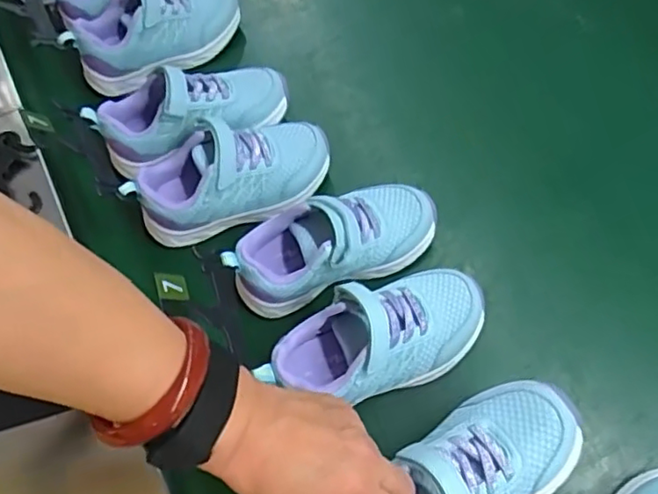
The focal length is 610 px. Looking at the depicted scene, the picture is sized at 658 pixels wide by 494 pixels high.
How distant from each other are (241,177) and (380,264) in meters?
0.128

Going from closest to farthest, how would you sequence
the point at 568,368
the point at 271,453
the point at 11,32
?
the point at 271,453 → the point at 568,368 → the point at 11,32

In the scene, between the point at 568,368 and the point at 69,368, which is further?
the point at 568,368

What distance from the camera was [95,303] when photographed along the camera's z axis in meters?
0.268

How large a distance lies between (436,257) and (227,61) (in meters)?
0.288

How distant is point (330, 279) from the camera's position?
0.456m

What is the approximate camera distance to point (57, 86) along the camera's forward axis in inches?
23.75

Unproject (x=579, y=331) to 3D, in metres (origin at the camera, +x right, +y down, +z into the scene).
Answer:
(0.192, 0.065, 0.469)

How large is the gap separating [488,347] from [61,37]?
0.450m

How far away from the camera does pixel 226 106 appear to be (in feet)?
1.683

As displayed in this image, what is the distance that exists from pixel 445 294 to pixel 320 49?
0.982ft

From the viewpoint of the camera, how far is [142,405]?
0.953 ft

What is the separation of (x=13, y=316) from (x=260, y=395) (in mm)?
140

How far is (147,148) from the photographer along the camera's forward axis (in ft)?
1.691

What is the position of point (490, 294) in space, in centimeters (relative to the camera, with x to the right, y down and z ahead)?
(12.7, 3.7, 48.0)

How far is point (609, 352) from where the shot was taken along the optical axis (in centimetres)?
46.2

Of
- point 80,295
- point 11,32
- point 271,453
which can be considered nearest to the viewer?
point 80,295

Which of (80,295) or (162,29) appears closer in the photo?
(80,295)

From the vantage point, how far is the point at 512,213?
505 millimetres

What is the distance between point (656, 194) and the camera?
498 mm

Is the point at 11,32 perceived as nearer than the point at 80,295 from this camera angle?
No

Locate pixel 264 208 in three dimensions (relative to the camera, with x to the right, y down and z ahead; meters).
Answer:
(-0.053, -0.032, 0.508)

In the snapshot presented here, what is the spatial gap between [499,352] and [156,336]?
0.890 ft
